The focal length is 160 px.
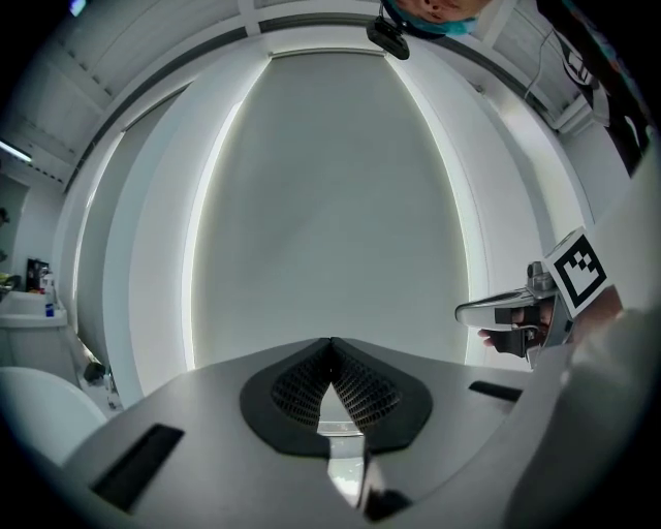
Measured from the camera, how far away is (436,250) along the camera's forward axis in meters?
0.368

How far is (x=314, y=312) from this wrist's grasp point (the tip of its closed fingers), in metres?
0.250

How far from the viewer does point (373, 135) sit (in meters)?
0.413

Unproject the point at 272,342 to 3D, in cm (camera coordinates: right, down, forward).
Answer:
(-14.0, 19.0, 34.0)

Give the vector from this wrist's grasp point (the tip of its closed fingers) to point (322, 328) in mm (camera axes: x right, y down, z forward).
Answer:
(-26, 96, 235)

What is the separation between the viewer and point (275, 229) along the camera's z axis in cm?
37.1

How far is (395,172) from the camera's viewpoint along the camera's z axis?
0.395 m

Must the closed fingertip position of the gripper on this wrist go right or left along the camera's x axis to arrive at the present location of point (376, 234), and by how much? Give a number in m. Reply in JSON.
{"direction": "right", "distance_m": 0.105}

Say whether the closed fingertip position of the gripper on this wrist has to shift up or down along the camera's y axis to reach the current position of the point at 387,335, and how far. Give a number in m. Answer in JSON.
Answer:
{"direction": "down", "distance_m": 0.119}

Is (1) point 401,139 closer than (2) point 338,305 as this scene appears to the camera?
No

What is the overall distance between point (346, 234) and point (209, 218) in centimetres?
39.3

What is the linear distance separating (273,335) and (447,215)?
571 millimetres

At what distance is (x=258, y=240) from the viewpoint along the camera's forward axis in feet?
1.206

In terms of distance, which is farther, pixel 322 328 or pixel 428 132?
pixel 428 132

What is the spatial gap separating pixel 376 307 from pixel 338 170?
37.1 cm

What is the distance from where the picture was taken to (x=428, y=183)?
393 mm

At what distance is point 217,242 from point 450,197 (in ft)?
2.264

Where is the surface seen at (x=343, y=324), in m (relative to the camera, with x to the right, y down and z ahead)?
(0.030, 0.142, 0.346)

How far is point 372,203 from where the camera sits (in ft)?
1.251

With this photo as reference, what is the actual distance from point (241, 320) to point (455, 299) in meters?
0.564

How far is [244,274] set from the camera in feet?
1.174

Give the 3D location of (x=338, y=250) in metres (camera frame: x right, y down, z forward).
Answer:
(0.018, -0.031, 0.366)

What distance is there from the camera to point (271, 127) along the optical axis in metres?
0.417

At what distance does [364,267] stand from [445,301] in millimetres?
242
